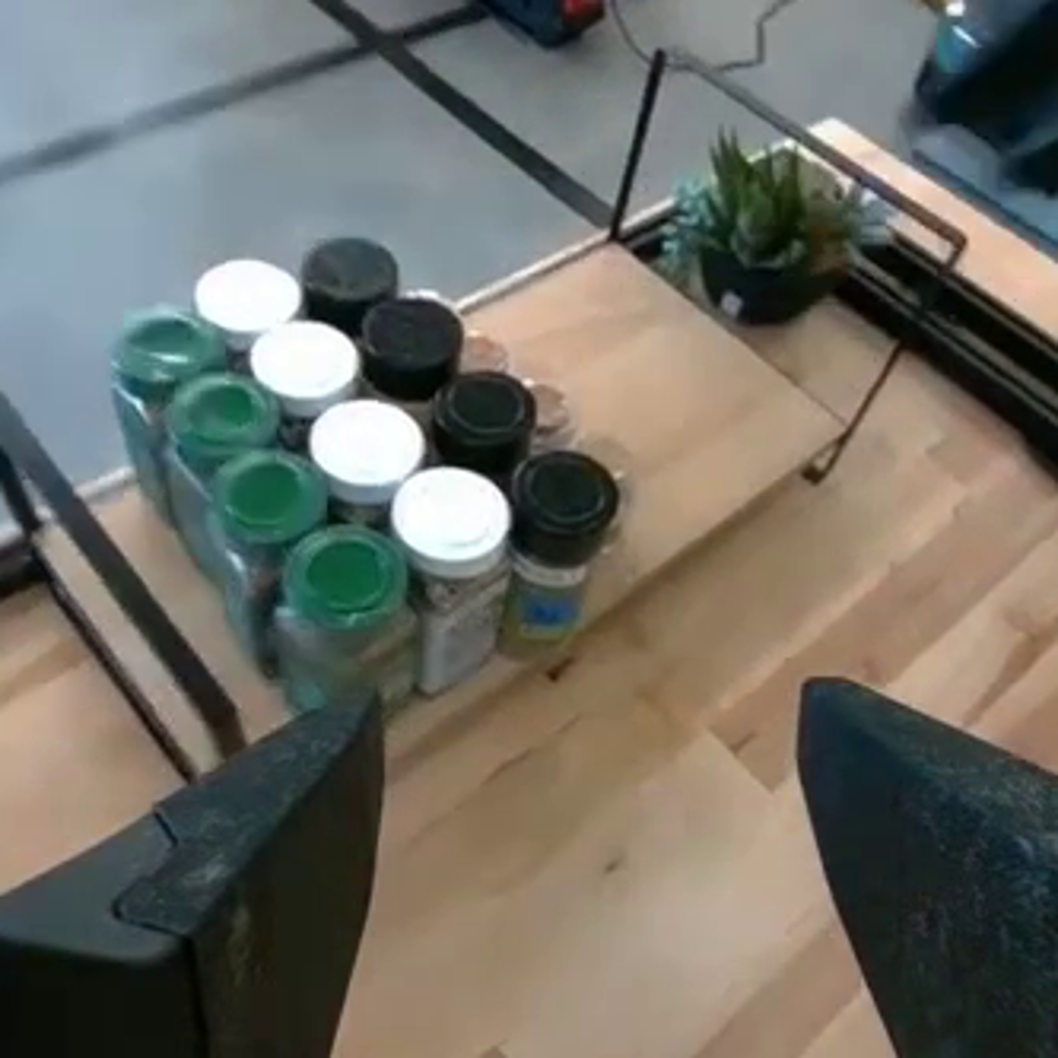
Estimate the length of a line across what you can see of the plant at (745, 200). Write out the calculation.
Real size ≈ 12.4 cm
Opposite edges: (673, 202), (870, 198)
Size in pixels = √((870 - 673)² + (202 - 198)²) = 197 px
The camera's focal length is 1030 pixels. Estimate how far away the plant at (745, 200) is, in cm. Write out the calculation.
Depth = focal length × real size / size in pixels = 1030 × 12.4 / 197 = 64.8 cm
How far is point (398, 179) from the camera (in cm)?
203.7
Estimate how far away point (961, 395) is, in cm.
69.4
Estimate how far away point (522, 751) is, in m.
0.507
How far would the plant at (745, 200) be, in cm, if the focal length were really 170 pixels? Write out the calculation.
Depth = focal length × real size / size in pixels = 170 × 12.4 / 197 = 10.7 cm
